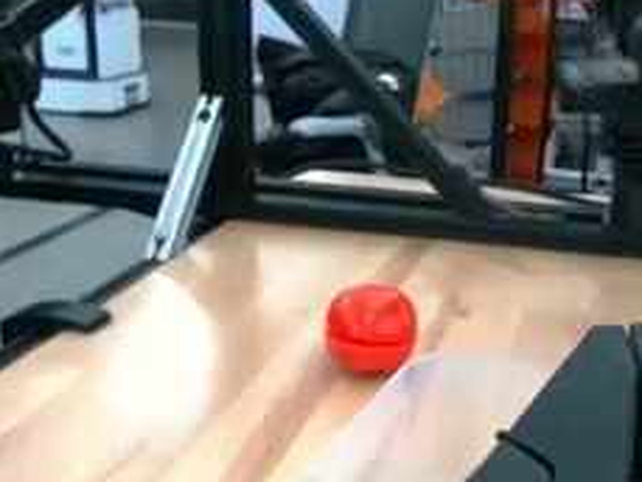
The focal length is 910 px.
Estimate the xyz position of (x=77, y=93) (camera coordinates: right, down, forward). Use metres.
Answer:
(-1.128, -0.713, 4.705)

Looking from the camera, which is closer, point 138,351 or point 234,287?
point 138,351

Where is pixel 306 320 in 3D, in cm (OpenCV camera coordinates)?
(-0.6, 5.2, 61.5)

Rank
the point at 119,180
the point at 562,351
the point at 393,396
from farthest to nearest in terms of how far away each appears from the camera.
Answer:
1. the point at 119,180
2. the point at 562,351
3. the point at 393,396

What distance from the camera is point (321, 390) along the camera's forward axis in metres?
0.526

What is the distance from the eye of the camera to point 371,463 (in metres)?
0.449

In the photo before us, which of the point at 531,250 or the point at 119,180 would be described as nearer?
the point at 531,250

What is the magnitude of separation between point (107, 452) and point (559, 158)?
213.5 centimetres

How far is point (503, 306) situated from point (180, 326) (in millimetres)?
213

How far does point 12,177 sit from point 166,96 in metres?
4.153

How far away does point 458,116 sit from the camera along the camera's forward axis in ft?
9.050

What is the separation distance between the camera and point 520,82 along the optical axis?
2.619 meters

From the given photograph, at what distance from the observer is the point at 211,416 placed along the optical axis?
0.506 meters

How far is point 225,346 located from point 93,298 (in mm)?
122

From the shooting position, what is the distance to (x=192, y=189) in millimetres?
763

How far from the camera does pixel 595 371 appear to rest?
0.280ft

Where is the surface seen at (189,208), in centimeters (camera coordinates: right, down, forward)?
(-9.9, -2.6, 75.9)

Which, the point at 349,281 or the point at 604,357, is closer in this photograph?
the point at 604,357

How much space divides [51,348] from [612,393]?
54.2 cm

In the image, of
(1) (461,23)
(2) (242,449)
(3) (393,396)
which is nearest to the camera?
(2) (242,449)

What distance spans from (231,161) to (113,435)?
0.358 metres

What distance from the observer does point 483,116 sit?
8.895 ft

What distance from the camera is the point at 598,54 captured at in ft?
1.800
